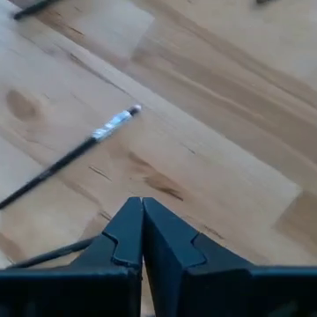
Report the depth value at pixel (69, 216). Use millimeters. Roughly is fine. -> 213 mm
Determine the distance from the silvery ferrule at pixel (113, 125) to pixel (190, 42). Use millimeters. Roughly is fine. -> 77 mm
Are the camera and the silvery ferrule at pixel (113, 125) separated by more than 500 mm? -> no
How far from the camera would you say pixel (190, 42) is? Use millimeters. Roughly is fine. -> 198 mm
